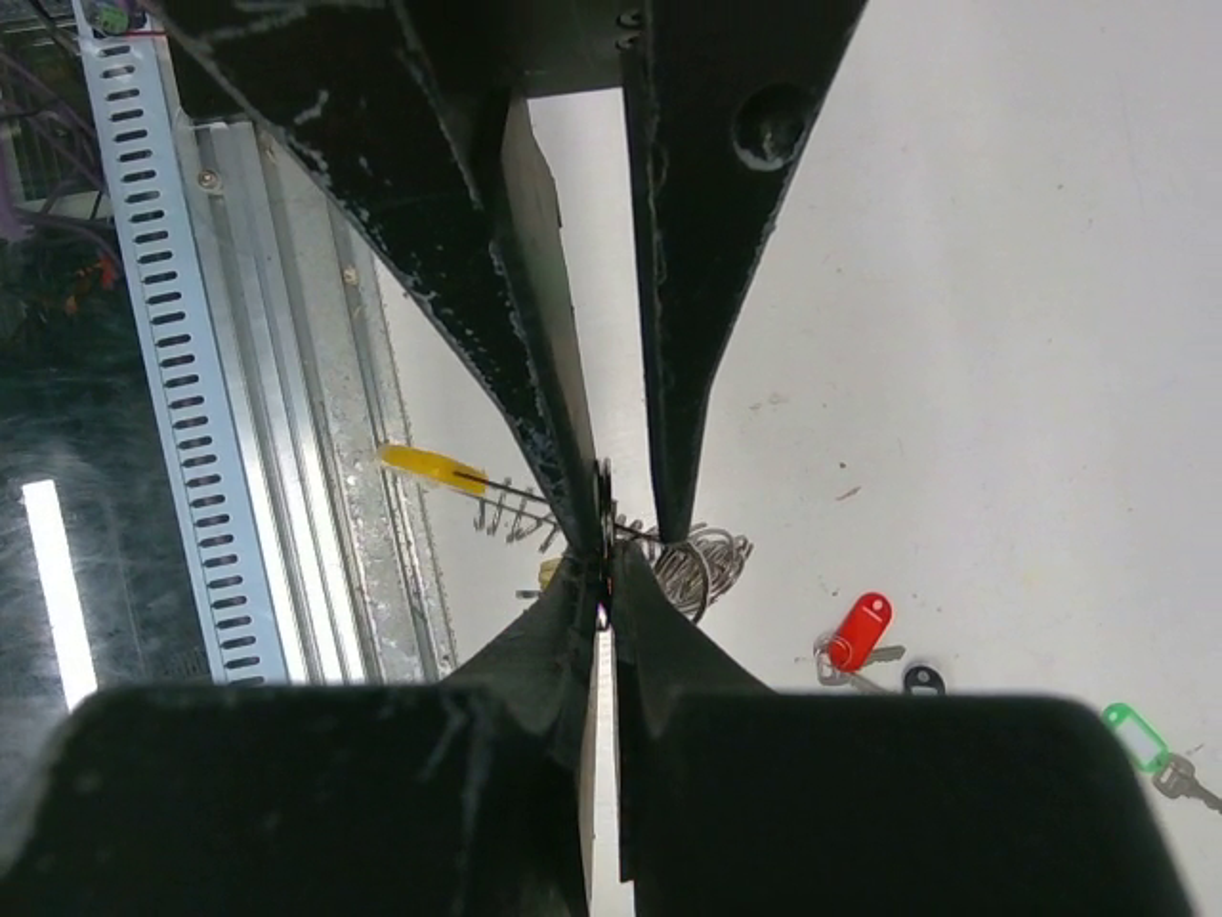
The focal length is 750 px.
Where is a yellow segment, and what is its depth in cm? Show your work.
Location: (434, 467)
Opposite edges: (379, 449), (486, 483)
Size in the image = √((486 - 379)² + (483 - 449)²) = 112 px
Real size ≈ 6.0 cm
Distance = focal length · real size / size in the image = 750 · 6.0 / 112 = 40.2 cm
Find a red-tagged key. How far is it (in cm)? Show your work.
Location: (854, 640)
Opposite edges: (836, 667), (883, 597)
Size in the image = √((883 - 836)² + (667 - 597)²) = 84 px
Real size ≈ 4.8 cm
Distance = focal length · real size / size in the image = 750 · 4.8 / 84 = 42.9 cm
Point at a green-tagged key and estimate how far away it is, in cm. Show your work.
Location: (1152, 753)
Opposite edges: (1110, 706), (1162, 769)
Size in the image = √((1162 - 1110)² + (769 - 706)²) = 82 px
Real size ≈ 5.1 cm
Distance = focal length · real size / size in the image = 750 · 5.1 / 82 = 46.6 cm
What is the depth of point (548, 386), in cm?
10.3
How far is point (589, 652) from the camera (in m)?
0.087
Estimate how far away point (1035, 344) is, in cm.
43.1
